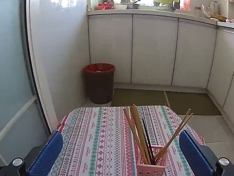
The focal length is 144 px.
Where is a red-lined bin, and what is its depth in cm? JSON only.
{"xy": [99, 83], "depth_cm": 115.4}
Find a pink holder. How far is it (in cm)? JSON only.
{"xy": [152, 169], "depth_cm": 33.0}
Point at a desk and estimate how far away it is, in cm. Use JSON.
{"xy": [84, 173], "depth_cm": 40.1}
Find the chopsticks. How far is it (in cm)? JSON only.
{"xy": [140, 135], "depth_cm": 36.9}
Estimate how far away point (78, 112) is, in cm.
69.3
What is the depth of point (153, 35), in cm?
118.7
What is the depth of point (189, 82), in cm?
135.4
